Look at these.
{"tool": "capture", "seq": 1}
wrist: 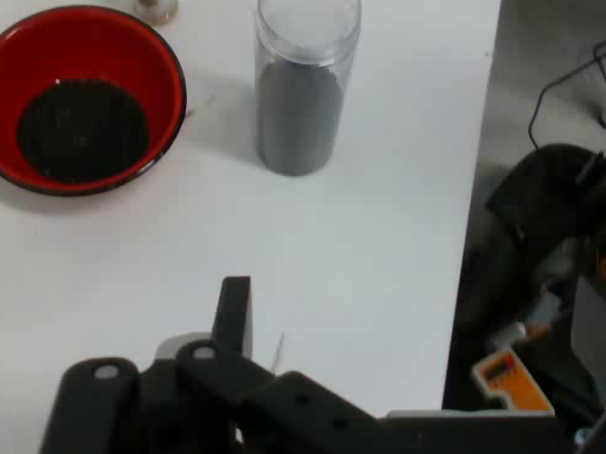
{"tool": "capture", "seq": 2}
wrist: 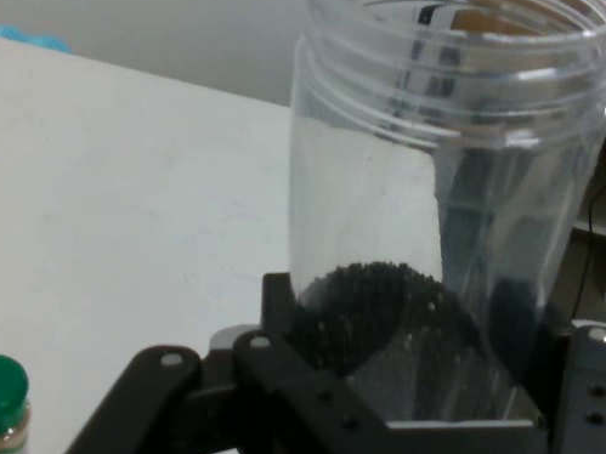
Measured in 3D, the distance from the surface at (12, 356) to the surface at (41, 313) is 4.3 cm.
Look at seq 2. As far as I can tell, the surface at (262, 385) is 12.5 cm from the camera.
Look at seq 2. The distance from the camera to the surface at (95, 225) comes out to 63.6 cm.
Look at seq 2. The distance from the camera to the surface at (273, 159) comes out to 77.0 cm.
